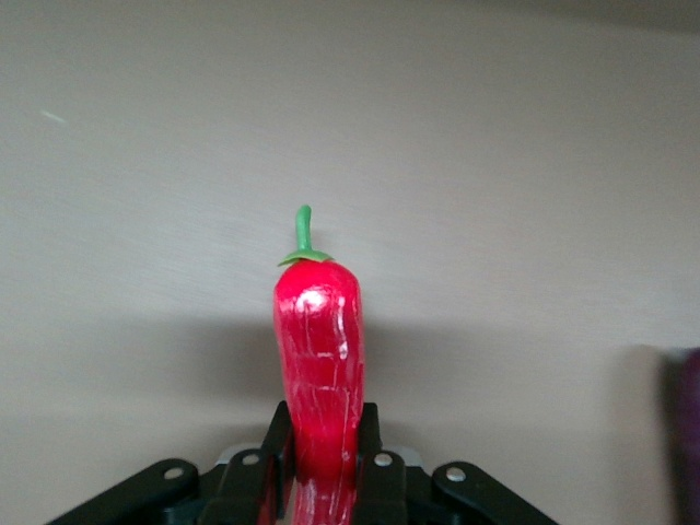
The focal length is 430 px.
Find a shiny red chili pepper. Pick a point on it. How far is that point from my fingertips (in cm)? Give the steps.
Where the fingertips would meet: pixel (326, 427), depth ~ 16.4 cm
Shiny red chili pepper: pixel (317, 292), depth ~ 12.7 cm
Forward = object depth - fingertip depth = 12.7 - 16.4 = -3.7 cm
Right of the fingertips ~ 0.0 cm
Down from the fingertips ~ -5.5 cm
Straight-line distance = sqrt(forward**2 + right**2 + down**2) = sqrt((-3.7)**2 + 0.0**2 + (-5.5)**2) = 6.6 cm
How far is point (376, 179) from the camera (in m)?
0.19
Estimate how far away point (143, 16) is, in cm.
18.3
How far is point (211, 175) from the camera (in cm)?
18.0
